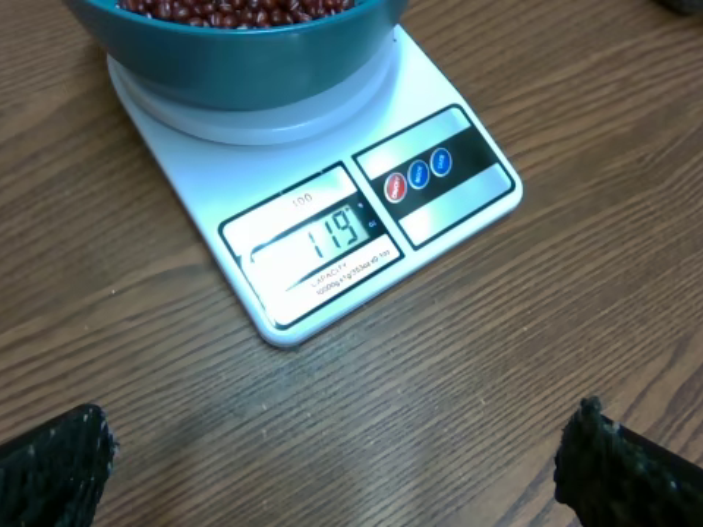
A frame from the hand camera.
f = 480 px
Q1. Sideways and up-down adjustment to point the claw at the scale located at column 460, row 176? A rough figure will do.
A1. 6cm to the right and 1cm up to line up with the scale located at column 460, row 176.

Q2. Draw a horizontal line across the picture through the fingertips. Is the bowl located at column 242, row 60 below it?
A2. No.

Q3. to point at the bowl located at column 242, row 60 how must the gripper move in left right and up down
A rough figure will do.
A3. Shift 3cm to the left and 6cm up.

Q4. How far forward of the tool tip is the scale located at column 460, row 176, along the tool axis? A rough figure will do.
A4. The scale located at column 460, row 176: 16cm.

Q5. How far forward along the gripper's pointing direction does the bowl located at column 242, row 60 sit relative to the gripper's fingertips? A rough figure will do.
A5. 10cm forward.

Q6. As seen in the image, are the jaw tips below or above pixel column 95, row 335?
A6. The jaw tips appear below pixel column 95, row 335 in the image.

